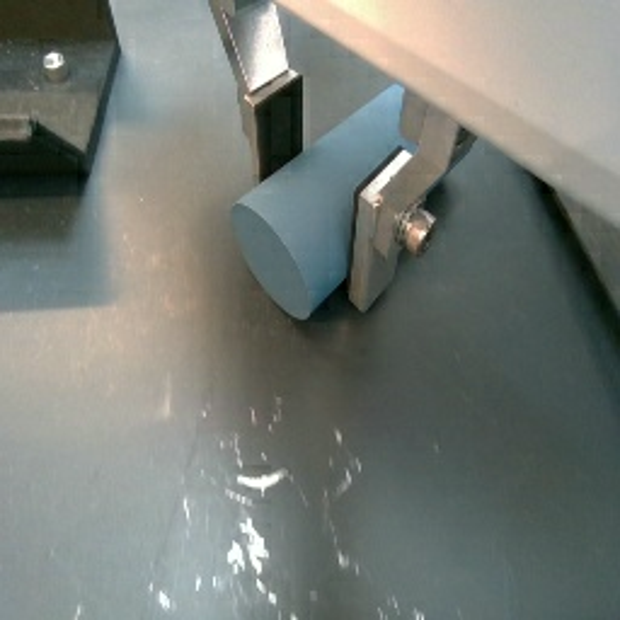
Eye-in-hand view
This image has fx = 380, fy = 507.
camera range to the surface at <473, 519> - 11.1 centimetres
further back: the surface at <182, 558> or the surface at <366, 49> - the surface at <182, 558>
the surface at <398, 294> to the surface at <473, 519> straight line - 6.3 centimetres
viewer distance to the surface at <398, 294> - 14.5 centimetres
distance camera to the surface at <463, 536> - 10.9 centimetres
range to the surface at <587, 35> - 5.4 centimetres
